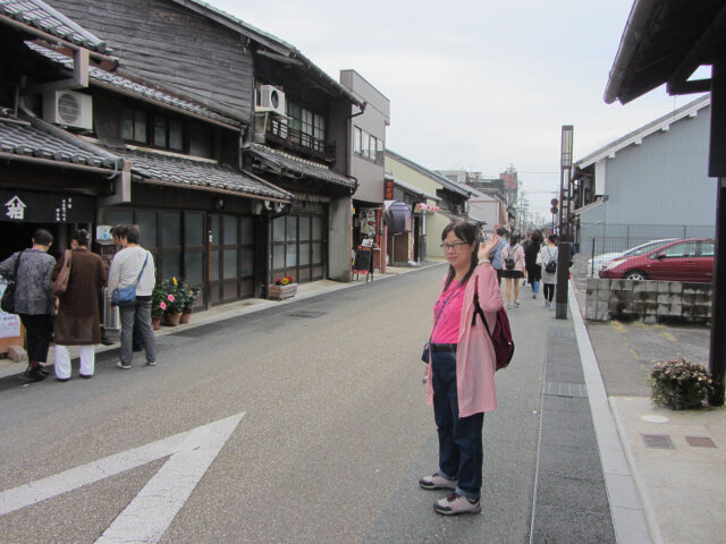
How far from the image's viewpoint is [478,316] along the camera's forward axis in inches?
138

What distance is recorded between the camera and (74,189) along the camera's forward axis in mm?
8625

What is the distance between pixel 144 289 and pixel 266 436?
145 inches

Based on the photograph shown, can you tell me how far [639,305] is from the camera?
36.8 ft

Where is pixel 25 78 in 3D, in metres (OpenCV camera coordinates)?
(-5.48, -3.14, 9.02)

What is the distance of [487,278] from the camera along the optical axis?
345 cm

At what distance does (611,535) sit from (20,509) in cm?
377

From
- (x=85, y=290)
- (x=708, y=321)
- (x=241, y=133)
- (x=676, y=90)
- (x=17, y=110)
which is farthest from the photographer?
(x=241, y=133)

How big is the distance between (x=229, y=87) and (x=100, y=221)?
6.68m

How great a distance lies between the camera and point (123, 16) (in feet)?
42.1

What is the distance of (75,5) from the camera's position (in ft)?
39.3

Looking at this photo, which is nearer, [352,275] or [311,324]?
[311,324]

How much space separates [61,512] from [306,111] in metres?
17.1

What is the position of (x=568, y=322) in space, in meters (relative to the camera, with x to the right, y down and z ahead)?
(4.34, 1.06, 11.71)

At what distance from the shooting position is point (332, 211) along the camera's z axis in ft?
69.2

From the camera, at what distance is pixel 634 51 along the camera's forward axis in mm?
4266

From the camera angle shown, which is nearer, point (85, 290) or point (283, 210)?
point (85, 290)

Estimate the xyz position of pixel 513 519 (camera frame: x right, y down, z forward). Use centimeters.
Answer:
(97, 160, 360)

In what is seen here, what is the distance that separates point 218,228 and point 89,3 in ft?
18.3

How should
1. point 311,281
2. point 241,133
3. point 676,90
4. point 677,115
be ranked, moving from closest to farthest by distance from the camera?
point 676,90 → point 241,133 → point 311,281 → point 677,115

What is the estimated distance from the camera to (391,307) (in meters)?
13.8

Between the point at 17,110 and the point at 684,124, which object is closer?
the point at 17,110

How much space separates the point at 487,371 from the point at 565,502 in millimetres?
1156
